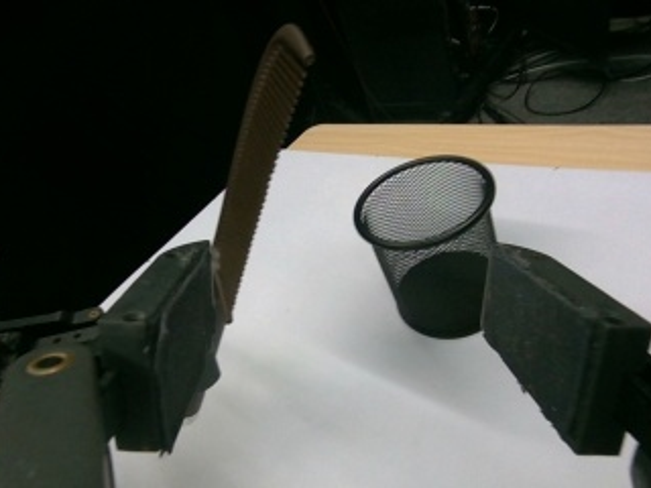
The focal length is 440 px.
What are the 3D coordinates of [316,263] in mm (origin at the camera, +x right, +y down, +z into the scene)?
(-9, 19, 429)

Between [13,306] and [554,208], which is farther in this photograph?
[13,306]

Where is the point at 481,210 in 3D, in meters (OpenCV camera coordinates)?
(0.088, -0.019, 0.254)

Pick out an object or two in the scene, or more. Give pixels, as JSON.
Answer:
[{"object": "cup", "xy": [430, 234]}]

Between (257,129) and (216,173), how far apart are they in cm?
139.5

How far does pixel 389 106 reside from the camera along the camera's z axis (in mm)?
1700

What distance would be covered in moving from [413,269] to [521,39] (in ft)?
6.456

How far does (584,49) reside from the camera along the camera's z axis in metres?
1.564

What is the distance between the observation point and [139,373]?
0.067 m

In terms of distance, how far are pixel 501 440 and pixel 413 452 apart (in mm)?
51

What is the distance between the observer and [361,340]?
344mm

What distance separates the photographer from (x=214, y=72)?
140.0cm

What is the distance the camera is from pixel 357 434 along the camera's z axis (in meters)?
0.289

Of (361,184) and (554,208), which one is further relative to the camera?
(361,184)

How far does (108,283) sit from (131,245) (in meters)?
0.129

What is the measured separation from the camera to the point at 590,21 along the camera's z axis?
4.887ft

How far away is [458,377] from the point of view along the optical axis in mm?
292

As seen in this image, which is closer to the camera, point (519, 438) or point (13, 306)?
point (519, 438)
